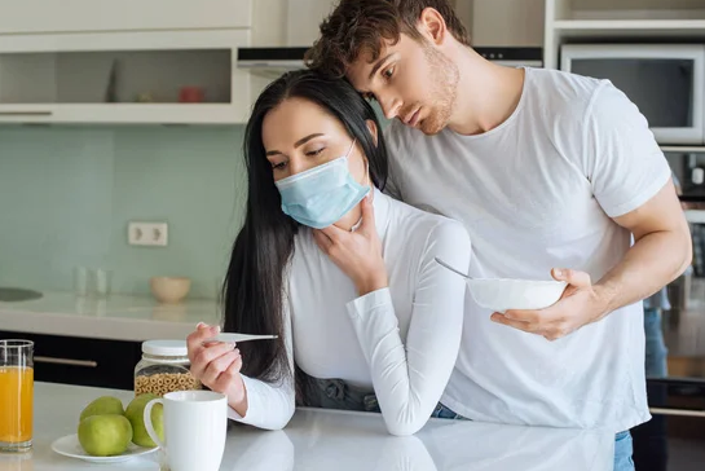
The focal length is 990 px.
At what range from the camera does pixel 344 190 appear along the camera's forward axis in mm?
1606

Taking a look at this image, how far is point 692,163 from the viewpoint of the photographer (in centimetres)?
269

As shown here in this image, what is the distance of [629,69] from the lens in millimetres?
2689

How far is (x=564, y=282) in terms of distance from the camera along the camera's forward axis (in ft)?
4.54

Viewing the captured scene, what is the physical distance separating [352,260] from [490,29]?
1646mm

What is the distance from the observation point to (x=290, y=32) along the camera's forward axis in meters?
3.26

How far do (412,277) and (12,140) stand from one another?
2553mm

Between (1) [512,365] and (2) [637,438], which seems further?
(2) [637,438]

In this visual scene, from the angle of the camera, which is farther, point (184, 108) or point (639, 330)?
point (184, 108)

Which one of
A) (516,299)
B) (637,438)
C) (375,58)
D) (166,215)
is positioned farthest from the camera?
(166,215)

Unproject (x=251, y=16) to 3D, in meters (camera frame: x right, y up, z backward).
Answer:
(-0.30, 0.66, -2.98)

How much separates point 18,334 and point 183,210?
0.77m

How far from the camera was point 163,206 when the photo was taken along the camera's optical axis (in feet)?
11.6

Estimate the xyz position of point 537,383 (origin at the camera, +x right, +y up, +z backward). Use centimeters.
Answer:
(31, -25, -168)

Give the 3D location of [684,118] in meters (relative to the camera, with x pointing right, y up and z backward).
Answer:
(0.89, 0.31, -2.67)

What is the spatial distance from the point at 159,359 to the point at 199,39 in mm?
1730

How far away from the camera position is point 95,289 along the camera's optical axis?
3.55 metres

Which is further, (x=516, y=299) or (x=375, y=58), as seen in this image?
(x=375, y=58)

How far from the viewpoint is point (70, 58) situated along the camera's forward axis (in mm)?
3253

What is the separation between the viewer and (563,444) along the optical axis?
1.52 metres

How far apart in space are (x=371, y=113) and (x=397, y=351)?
42 centimetres

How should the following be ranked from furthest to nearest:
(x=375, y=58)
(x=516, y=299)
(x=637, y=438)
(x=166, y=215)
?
(x=166, y=215), (x=637, y=438), (x=375, y=58), (x=516, y=299)

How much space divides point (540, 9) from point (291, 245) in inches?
64.3
